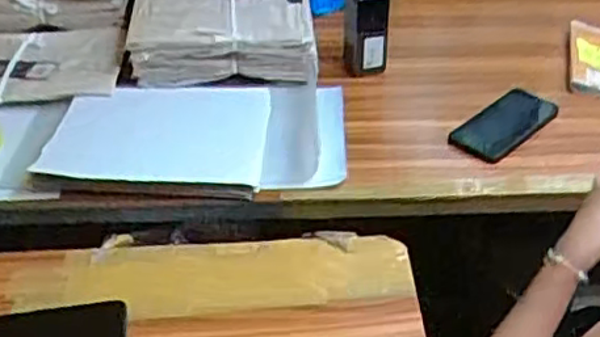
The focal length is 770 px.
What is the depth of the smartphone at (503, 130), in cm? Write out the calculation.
Edge pixels: (466, 153), (544, 98)
Physical size across the view ≈ 13.4 cm
Apparent size = √((544 - 466)² + (153 - 98)²) = 95 px
Depth = focal length × physical size / apparent size = 770 × 13.4 / 95 = 108.6 cm
